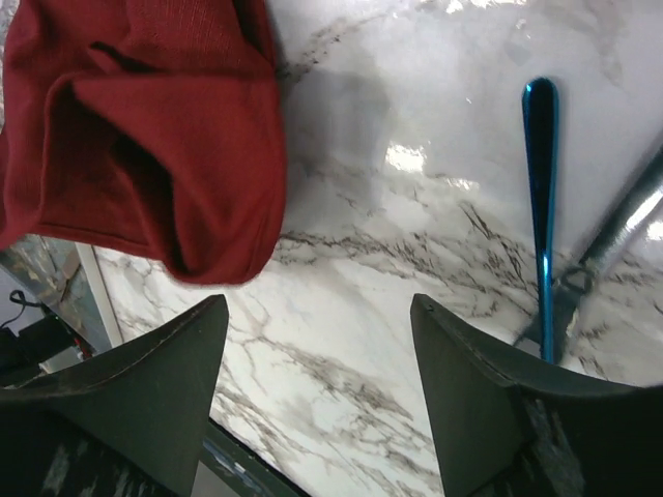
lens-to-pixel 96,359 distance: 8.8 centimeters
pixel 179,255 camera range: 19.6 centimeters
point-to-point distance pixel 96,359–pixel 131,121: 12.2 centimeters
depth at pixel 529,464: 6.3 centimeters
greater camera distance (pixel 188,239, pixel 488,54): Pixel 188,239
